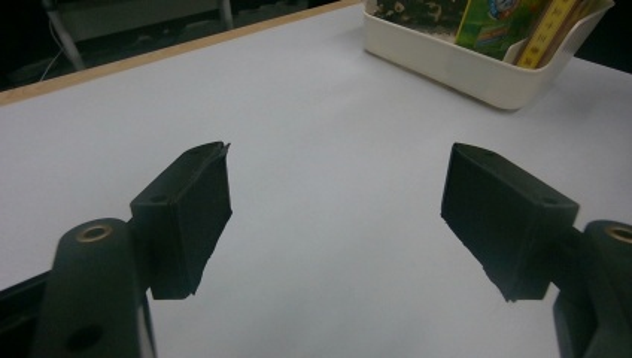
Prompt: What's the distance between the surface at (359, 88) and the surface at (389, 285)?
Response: Around 240 mm.

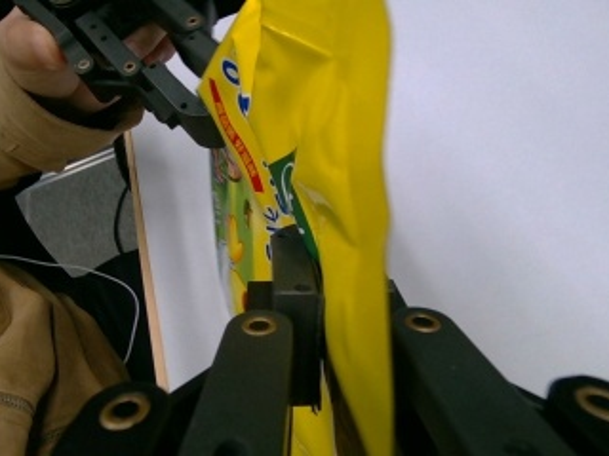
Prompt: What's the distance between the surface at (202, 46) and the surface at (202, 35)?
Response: Around 8 mm.

